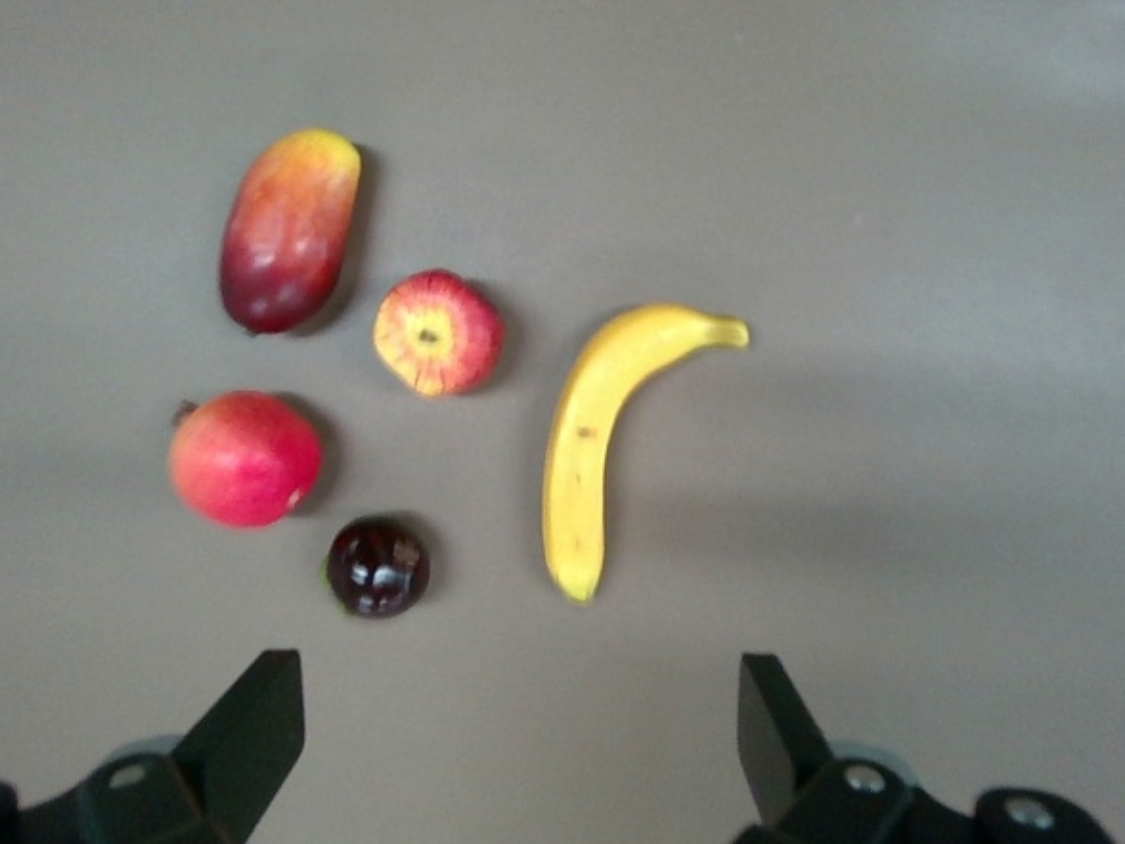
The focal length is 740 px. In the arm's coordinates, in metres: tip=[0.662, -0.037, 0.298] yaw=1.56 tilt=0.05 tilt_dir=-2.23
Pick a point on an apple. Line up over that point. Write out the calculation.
Apple: at (439, 335)
Spot straight below the gripper: (568, 495)
Gap right in the picture ≈ -0.065 m
Gap up in the picture ≈ 0.090 m
Picture right, in the arm's axes = (cos(yaw), sin(yaw)) = (cos(1.56), sin(1.56)) = (0.011, 1.000)
Picture up, in the arm's axes = (-sin(yaw), cos(yaw)) = (-1.000, 0.011)
Move = gap right · picture right + gap up · picture up = -0.065 · (0.011, 1.000) + 0.090 · (-1.000, 0.011) = (-0.091, -0.064) m
New position = tip + move = (0.662, -0.037) + (-0.091, -0.064) = (0.571, -0.101) m
Length of the move = √((-0.091)² + (-0.064)²) = 0.111 m
Lined up before moving (within 0.02 m)? 0.111 ≥ 0.02, so no
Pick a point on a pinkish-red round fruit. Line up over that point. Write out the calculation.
Pinkish-red round fruit: at (243, 452)
Spot straight below the gripper: (568, 495)
Gap right in the picture ≈ -0.174 m
Gap up in the picture ≈ 0.030 m
Picture right, in the arm's axes = (cos(yaw), sin(yaw)) = (cos(1.56), sin(1.56)) = (0.011, 1.000)
Picture up, in the arm's axes = (-sin(yaw), cos(yaw)) = (-1.000, 0.011)
Move = gap right · picture right + gap up · picture up = -0.174 · (0.011, 1.000) + 0.030 · (-1.000, 0.011) = (-0.032, -0.174) m
New position = tip + move = (0.662, -0.037) + (-0.032, -0.174) = (0.630, -0.211) m
Length of the move = √((-0.032)² + (-0.174)²) = 0.177 m
Lined up before moving (within 0.02 m)? 0.177 ≥ 0.02, so no
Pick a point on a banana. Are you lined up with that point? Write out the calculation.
Banana: at (647, 337)
Spot straight below the gripper: (568, 495)
Gap right in the picture ≈ 0.046 m
Gap up in the picture ≈ 0.088 m
Picture right, in the arm's axes = (cos(yaw), sin(yaw)) = (cos(1.56), sin(1.56)) = (0.011, 1.000)
Picture up, in the arm's axes = (-sin(yaw), cos(yaw)) = (-1.000, 0.011)
Move = gap right · picture right + gap up · picture up = 0.046 · (0.011, 1.000) + 0.088 · (-1.000, 0.011) = (-0.087, 0.047) m
New position = tip + move = (0.662, -0.037) + (-0.087, 0.047) = (0.575, 0.010) m
Length of the move = √((-0.087)² + 0.047²) = 0.099 m
Lined up (within 0.02 m)? 0.099 ≥ 0.02, so no
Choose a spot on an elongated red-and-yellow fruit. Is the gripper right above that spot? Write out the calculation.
Elongated red-and-yellow fruit: at (289, 221)
Spot straight below the gripper: (568, 495)
Gap right in the picture ≈ -0.148 m
Gap up in the picture ≈ 0.155 m
Picture right, in the arm's axes = (cos(yaw), sin(yaw)) = (cos(1.56), sin(1.56)) = (0.011, 1.000)
Picture up, in the arm's axes = (-sin(yaw), cos(yaw)) = (-1.000, 0.011)
Move = gap right · picture right + gap up · picture up = -0.148 · (0.011, 1.000) + 0.155 · (-1.000, 0.011) = (-0.157, -0.146) m
New position = tip + move = (0.662, -0.037) + (-0.157, -0.146) = (0.505, -0.183) m
Length of the move = √((-0.157)² + (-0.146)²) = 0.214 m
Lined up (within 0.02 m)? 0.214 ≥ 0.02, so no
